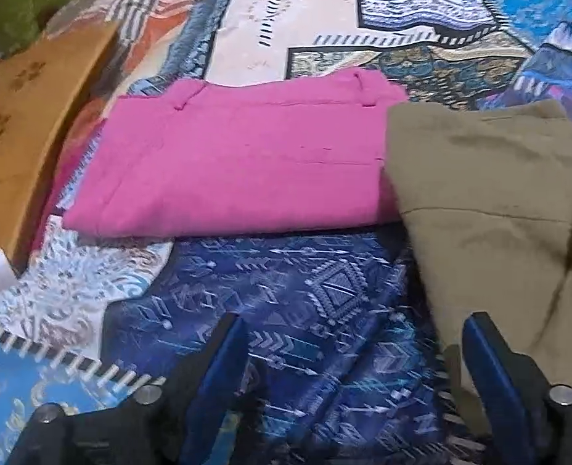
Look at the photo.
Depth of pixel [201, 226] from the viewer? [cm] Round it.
24 cm
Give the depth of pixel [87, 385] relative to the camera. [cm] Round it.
16 cm
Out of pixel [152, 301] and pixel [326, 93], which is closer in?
pixel [152, 301]
